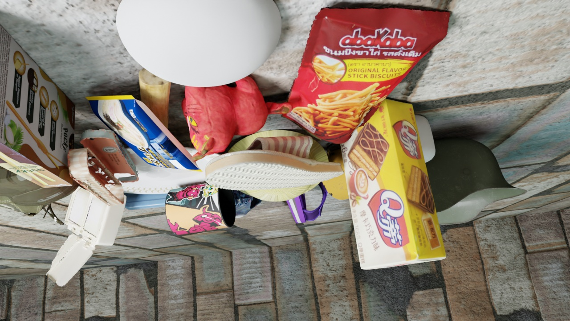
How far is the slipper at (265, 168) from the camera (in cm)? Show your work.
Edge pixels: (204, 169), (341, 169)
Real size across the line of sight: about 19.3 cm
Size in the image = 341 - 204 = 137 px
Focal length: about 410 px
Depth = focal length * real size / size in the image = 410 * 19.3 / 137 = 57.8 cm
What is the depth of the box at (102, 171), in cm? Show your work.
Edge pixels: (81, 138), (137, 180)
Real size across the line of sight: about 9.2 cm
Size in the image = sqrt((137 - 81)^2 + (180 - 138)^2) = 70 px
Depth = focal length * real size / size in the image = 410 * 9.2 / 70 = 53.9 cm
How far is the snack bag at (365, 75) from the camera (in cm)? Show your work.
Edge pixels: (436, 9), (314, 136)
Real size across the line of sight: about 20.1 cm
Size in the image = sqrt((436 - 314)^2 + (136 - 9)^2) = 176 px
Depth = focal length * real size / size in the image = 410 * 20.1 / 176 = 46.8 cm
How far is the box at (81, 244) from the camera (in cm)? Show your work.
Edge pixels: (91, 193), (61, 286)
Real size across the line of sight: about 17.7 cm
Size in the image = sqrt((91 - 61)^2 + (286 - 193)^2) = 98 px
Depth = focal length * real size / size in the image = 410 * 17.7 / 98 = 74.1 cm
